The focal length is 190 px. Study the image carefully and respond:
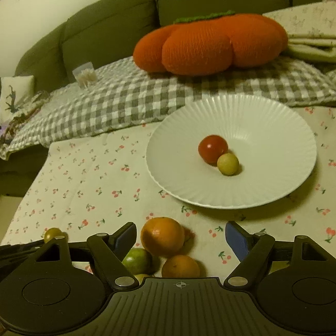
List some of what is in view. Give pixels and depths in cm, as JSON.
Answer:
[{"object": "green fruit", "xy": [137, 259], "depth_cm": 16.3}, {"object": "red tomato", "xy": [212, 148], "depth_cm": 22.7}, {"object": "large orange", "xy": [162, 240], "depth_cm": 16.2}, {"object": "small yellow fruit", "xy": [227, 164], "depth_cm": 21.0}, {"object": "white ribbed plate", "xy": [232, 108], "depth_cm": 27.8}]

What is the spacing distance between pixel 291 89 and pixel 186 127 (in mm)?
205

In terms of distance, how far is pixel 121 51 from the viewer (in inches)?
29.65

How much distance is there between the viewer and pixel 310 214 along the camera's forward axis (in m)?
0.156

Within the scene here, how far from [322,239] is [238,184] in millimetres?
111

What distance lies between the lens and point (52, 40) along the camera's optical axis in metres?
0.817

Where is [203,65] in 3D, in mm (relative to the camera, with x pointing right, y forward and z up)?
(56, 291, 175)

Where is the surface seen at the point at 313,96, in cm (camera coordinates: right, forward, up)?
(25.0, 24.8, 12.9)

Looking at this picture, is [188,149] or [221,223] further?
[188,149]

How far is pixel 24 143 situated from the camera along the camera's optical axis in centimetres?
51.5

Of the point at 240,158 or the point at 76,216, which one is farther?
the point at 76,216

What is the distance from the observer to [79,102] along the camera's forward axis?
42.9 centimetres

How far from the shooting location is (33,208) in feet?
1.009

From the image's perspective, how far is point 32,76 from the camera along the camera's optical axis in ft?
2.829

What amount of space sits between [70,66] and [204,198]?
3.516 feet

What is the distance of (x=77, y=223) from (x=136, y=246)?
10.9 cm

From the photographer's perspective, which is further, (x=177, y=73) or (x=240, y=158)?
(x=177, y=73)

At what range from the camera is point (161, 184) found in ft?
0.643
